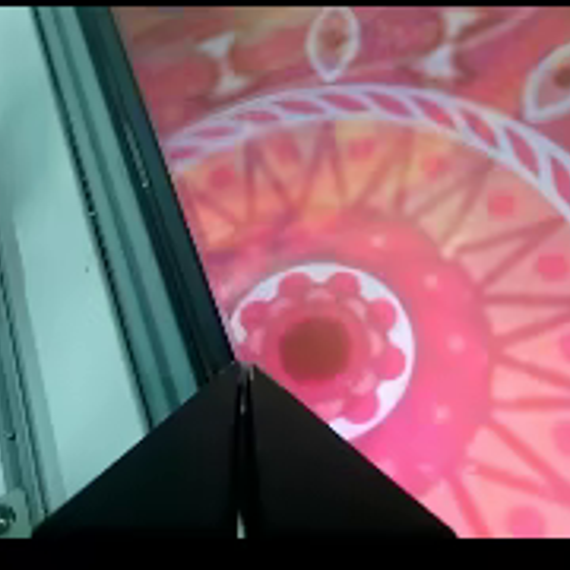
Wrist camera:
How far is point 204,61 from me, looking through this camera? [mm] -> 627 millimeters.
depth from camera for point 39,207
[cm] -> 59.6 centimeters.
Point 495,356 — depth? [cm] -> 44.4 centimeters.
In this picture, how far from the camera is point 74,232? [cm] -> 56.3 centimeters.
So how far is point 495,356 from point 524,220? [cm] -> 9.6 centimeters.
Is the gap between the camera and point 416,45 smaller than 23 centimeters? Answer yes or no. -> No.
